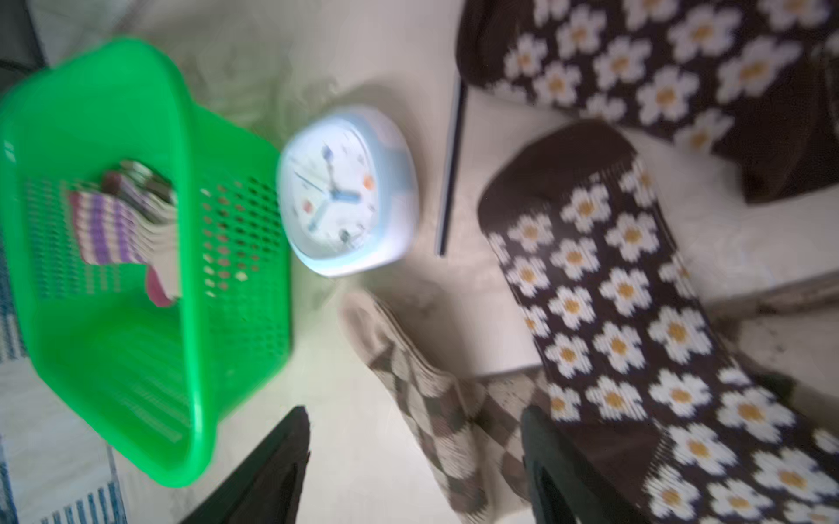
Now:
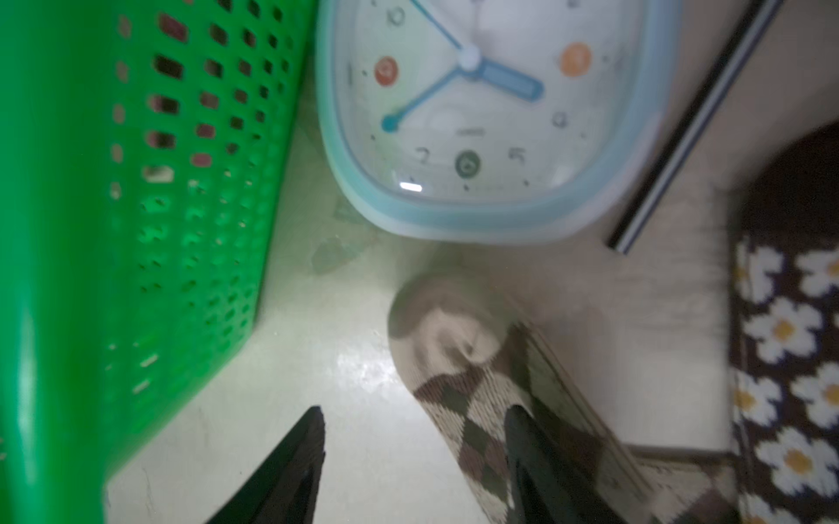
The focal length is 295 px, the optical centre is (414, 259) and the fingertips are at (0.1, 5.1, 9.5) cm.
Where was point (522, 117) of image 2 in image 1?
[356, 210]
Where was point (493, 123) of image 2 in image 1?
[347, 215]
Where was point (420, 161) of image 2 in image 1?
[327, 240]
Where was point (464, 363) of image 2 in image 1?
[388, 341]
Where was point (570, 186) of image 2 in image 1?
[375, 233]
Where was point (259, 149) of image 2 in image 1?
[269, 254]
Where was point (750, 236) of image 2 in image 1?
[485, 230]
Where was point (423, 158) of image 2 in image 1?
[328, 238]
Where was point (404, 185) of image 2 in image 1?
[323, 252]
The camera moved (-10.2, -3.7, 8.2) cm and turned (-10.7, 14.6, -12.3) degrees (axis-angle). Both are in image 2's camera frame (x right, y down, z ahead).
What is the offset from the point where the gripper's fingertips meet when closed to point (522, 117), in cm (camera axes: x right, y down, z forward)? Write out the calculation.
In image 1: (356, 210)
Lens distortion: small
Without the rotation = (356, 210) rotated by (10.7, -14.6, 12.3) degrees = (287, 122)
Shift in x = 287 - 522 = -235 px
Pixels from centre = 287 - 414 = -127 px
Depth = (focal length × move right - pixels from centre × move ahead) / shift = (295 × (-10.2) - (-127) × 8.2) / (-235) = (-3009 - (-1041.4)) / (-235) = -1967.6 / (-235) = 8.4 cm
Right of the camera ≈ 3.1 cm
Down from the camera ≈ -3.8 cm
From the fingertips = (right, down, depth) - fingertips = (3.1, -3.8, 8.4) - (0.1, 5.1, 9.5) = (3.0, -8.9, -1.1) cm
Would closing now pinch that exact spot? no
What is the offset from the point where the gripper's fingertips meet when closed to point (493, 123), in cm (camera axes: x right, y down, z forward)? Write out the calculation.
In image 1: (347, 215)
Lens distortion: small
Without the rotation = (347, 215) rotated by (10.7, -14.6, 12.3) degrees = (275, 125)
Shift in x = 275 - 493 = -218 px
Pixels from centre = 275 - 414 = -139 px
Depth = (focal length × move right - pixels from centre × move ahead) / shift = (295 × (-10.2) - (-139) × 8.2) / (-218) = (-3009 - (-1139.8)) / (-218) = -1869.2 / (-218) = 8.6 cm
Right of the camera ≈ 2.3 cm
Down from the camera ≈ -3.7 cm
From the fingertips = (right, down, depth) - fingertips = (2.3, -3.7, 8.6) - (0.1, 5.1, 9.5) = (2.2, -8.8, -0.9) cm
Would closing now pinch that exact spot? no
